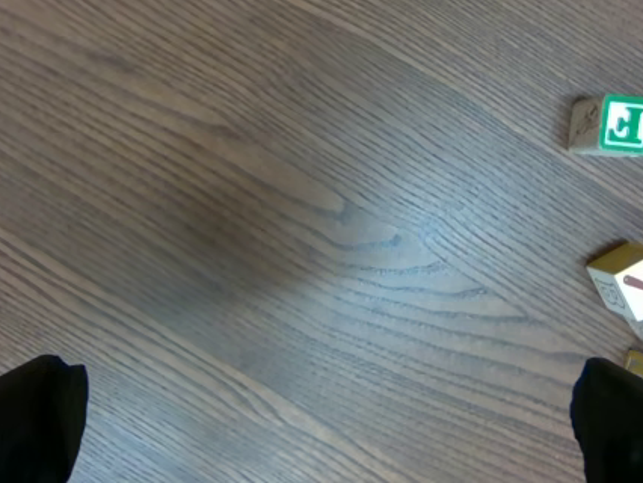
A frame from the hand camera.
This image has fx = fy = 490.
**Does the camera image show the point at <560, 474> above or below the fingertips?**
Below.

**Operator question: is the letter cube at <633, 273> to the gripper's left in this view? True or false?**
False.

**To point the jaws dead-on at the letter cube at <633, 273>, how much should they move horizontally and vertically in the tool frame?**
18 cm right and 8 cm down.

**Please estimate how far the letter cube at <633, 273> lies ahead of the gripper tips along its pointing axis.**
Roughly 16 cm.

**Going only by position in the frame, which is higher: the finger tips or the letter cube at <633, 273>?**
The letter cube at <633, 273>.

